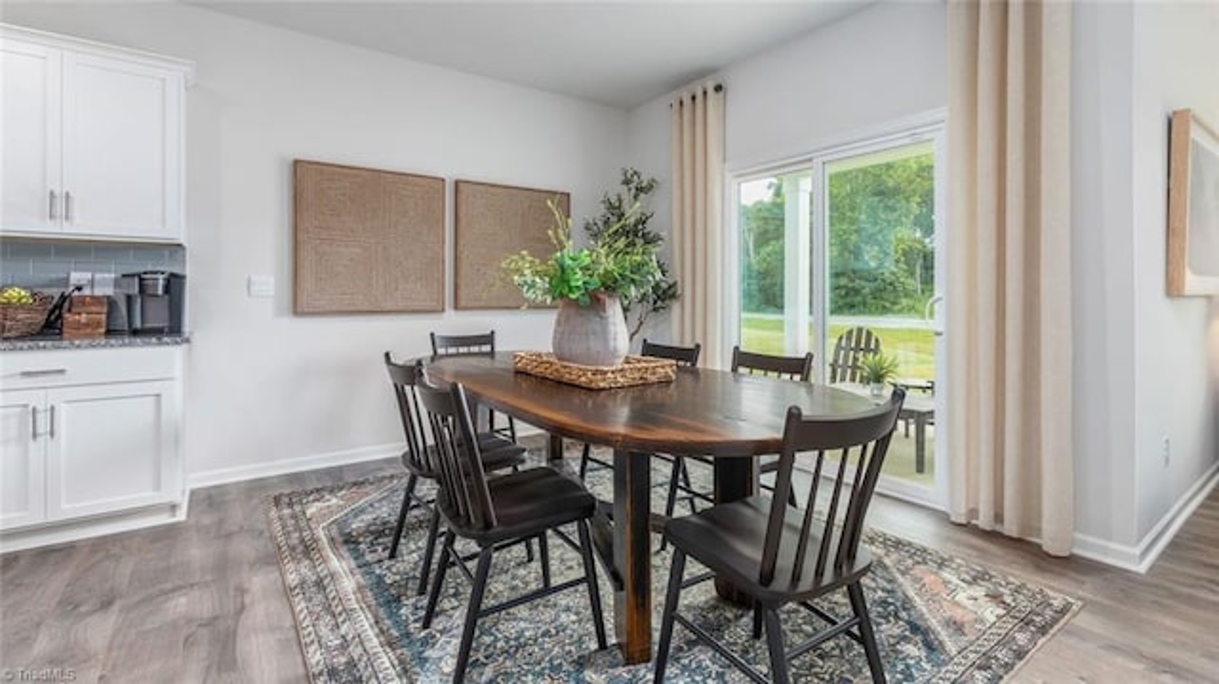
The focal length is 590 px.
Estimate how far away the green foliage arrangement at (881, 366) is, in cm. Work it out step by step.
Edges: (859, 368), (898, 368)
Actual size ≈ 22.1 cm
Size in the image = 898 - 859 = 39 px
Depth = focal length * actual size / size in the image = 590 * 22.1 / 39 = 334.3 cm
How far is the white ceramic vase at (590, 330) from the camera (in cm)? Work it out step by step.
Edges: (552, 333), (628, 333)
Actual size ≈ 28.4 cm
Size in the image = 628 - 552 = 76 px
Depth = focal length * actual size / size in the image = 590 * 28.4 / 76 = 220.5 cm
